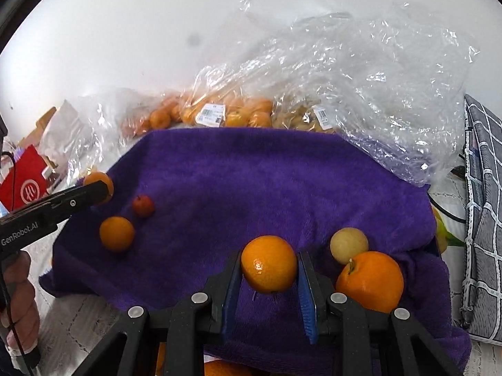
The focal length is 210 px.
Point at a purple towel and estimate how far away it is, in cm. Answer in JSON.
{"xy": [264, 183], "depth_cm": 20.7}
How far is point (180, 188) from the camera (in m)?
0.214
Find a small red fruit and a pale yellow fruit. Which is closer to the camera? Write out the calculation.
Small red fruit: pixel (143, 206), depth: about 18.0 cm
Pale yellow fruit: pixel (349, 244), depth: about 13.0 cm
Comparison: 13.0 < 18.0
Answer: pale yellow fruit
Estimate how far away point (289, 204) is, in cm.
18.4
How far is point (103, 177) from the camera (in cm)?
15.0
